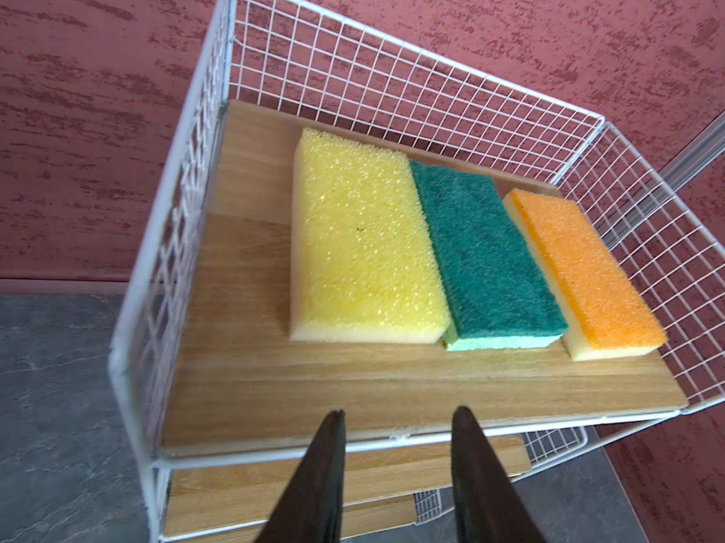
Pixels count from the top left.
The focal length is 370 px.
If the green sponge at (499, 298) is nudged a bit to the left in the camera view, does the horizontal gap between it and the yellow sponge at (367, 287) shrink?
yes
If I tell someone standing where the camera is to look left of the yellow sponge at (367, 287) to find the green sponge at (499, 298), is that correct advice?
no
